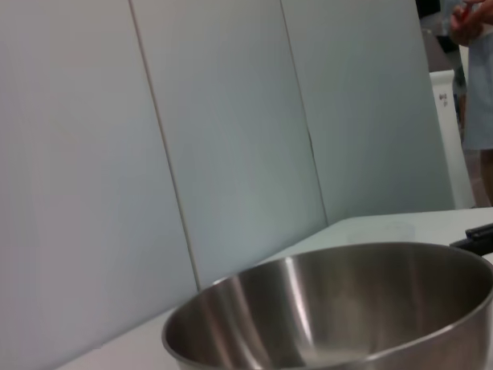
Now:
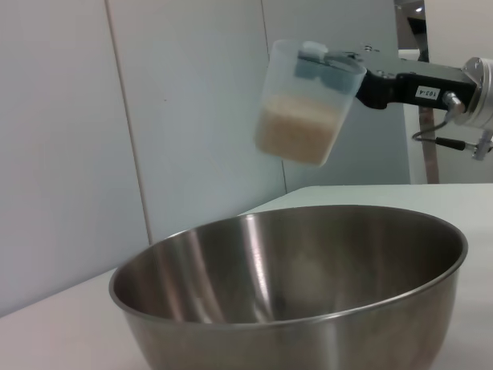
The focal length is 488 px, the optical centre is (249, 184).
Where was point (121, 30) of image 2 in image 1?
[158, 88]
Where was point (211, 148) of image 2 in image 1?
[249, 189]
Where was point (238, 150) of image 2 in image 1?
[275, 189]
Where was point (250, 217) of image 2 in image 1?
[289, 259]
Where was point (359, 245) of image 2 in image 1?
[397, 282]
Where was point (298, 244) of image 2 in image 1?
[337, 283]
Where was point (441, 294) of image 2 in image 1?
[474, 330]
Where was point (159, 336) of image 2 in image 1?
out of view
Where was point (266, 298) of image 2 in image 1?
[310, 339]
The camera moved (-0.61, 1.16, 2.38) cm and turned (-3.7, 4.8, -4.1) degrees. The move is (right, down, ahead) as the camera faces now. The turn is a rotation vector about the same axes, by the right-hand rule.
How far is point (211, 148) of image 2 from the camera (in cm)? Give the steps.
In image 1: (249, 189)
Lens distortion: small
With the camera's turn undone = (249, 189) rotated by (3.7, -4.8, 4.1) degrees = (209, 156)
Parallax in y = 156 - 148 = 8 px, too small to triangulate
Depth ≈ 81.6 cm
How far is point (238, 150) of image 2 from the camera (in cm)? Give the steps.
In image 1: (275, 189)
Lens distortion: small
With the camera's turn undone = (275, 189) rotated by (3.7, -4.8, 4.1) degrees = (235, 158)
Parallax in y = 158 - 150 = 8 px, too small to triangulate
Depth ≈ 87.5 cm
